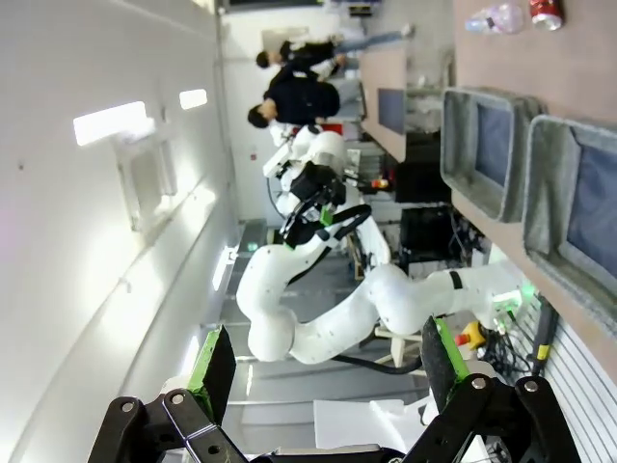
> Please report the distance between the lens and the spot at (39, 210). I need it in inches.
about 57.3 inches
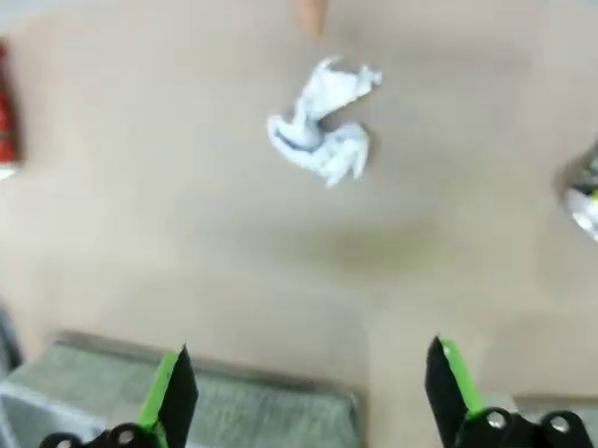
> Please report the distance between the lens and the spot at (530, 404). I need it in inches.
about 9.9 inches
